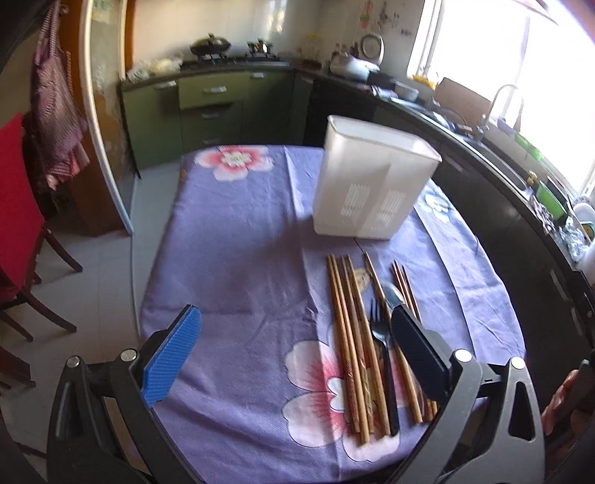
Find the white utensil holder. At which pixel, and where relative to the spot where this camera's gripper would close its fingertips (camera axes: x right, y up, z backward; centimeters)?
(376, 185), offset (9.9, 10.6, -13.2)

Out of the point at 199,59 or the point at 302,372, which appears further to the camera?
the point at 199,59

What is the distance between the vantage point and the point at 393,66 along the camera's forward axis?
120.3 cm

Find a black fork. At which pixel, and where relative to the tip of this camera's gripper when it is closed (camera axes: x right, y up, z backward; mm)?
(388, 371), offset (104, -108, -82)

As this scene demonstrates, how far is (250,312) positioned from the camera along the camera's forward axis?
24.3 cm

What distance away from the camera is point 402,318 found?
3.70 inches

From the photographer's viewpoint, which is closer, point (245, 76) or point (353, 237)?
point (353, 237)

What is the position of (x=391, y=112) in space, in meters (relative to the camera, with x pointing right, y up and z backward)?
(0.441, 0.608, -0.867)

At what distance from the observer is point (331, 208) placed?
11.61 inches

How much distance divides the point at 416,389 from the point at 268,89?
184.6cm

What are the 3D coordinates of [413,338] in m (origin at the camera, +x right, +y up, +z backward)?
(0.050, -0.040, -0.082)

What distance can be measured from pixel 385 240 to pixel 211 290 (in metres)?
0.269

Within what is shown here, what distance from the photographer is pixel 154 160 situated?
1456 millimetres

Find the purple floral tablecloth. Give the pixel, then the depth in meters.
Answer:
(241, 261), 0.287 meters

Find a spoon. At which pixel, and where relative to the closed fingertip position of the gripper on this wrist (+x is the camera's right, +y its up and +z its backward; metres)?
(393, 296), offset (0.130, -0.036, -0.148)

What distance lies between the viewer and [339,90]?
109.9 centimetres

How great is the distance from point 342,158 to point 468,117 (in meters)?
1.286

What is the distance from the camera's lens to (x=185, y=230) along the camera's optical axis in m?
0.308

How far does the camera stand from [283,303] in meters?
0.257

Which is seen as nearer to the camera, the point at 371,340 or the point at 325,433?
the point at 325,433

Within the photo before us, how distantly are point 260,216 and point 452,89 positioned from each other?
1.476 metres
